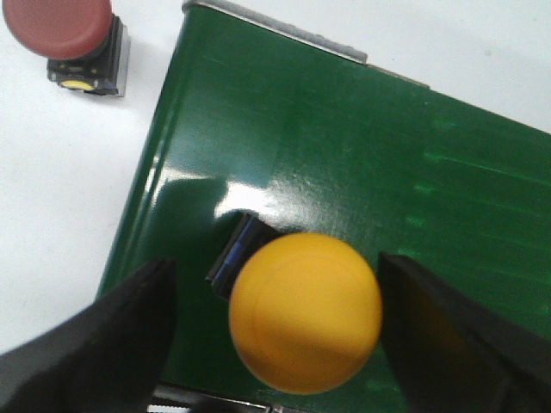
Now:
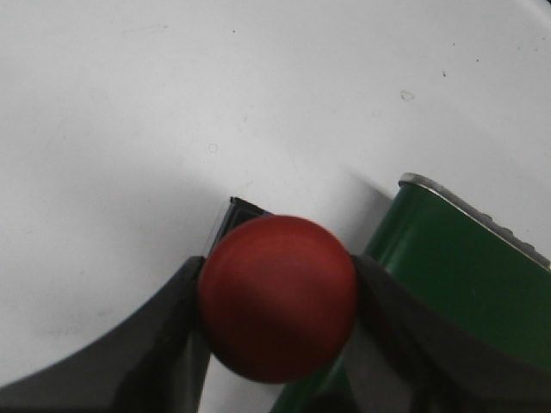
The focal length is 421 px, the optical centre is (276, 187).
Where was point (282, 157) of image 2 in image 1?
hidden
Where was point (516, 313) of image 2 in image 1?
[338, 116]
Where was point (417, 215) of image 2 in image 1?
[197, 35]
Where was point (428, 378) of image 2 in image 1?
on the gripper
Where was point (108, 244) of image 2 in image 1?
out of view
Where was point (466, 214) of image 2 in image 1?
[252, 21]
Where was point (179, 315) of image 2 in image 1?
on the gripper
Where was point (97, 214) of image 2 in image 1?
out of view
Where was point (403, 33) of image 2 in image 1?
out of view
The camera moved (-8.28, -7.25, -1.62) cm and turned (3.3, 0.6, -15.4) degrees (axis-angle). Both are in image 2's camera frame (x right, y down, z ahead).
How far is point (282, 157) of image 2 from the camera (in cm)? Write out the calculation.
In image 1: hidden, so can't triangulate
Estimated depth ≈ 25.5 cm
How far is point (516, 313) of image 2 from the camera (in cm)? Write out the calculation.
In image 1: (338, 116)
Lens distortion: small
Corrected for the turn = (338, 116) rotated by (-3.3, -0.6, 15.4) degrees = (346, 159)
Disparity in x = 346 − 516 = -170 px
Pixels from centre = 346 − 276 = 70 px
Depth = (focal length × move right − pixels from centre × move ahead) / disparity = (421 × (-8.28) − 70 × (-1.62)) / (-170) = (-3485.88 − (-113.4)) / (-170) = -3372.48 / (-170) = 19.8 cm
